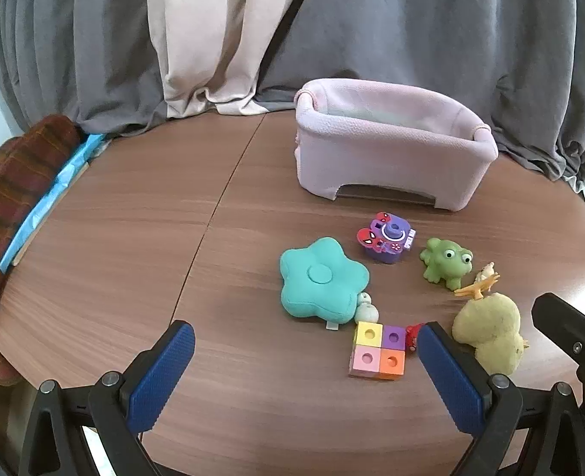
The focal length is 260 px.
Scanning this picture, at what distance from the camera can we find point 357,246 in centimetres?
25.9

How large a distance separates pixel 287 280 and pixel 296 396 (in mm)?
94

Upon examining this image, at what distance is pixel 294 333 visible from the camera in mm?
202

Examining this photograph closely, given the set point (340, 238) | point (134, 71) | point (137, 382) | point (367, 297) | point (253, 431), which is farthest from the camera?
point (134, 71)

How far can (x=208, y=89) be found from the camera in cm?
44.6

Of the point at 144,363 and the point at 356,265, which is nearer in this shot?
the point at 144,363

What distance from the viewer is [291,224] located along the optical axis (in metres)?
0.278

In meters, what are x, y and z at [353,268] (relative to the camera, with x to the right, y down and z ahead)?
(0.050, 0.025, 0.213)

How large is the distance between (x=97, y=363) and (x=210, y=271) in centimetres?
15.8

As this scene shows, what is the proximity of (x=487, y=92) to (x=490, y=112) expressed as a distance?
0.052m

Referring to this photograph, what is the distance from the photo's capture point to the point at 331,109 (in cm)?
33.7

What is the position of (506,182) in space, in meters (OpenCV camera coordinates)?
(0.381, -0.101, 0.346)

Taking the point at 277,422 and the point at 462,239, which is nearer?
the point at 277,422

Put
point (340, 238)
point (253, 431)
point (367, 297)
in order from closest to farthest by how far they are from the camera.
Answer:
point (253, 431), point (367, 297), point (340, 238)

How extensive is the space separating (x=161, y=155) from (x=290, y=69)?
294 mm

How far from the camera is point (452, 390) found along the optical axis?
0.068 m

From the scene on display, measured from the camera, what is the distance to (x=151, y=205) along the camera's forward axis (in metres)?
0.325

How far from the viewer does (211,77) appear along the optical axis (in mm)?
421

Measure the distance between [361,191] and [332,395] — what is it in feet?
0.728

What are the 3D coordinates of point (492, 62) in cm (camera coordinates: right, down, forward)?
(44.0, -39.8, 35.5)

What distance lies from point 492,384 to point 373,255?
0.632ft

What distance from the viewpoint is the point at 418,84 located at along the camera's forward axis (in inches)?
19.22

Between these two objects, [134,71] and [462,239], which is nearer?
[462,239]
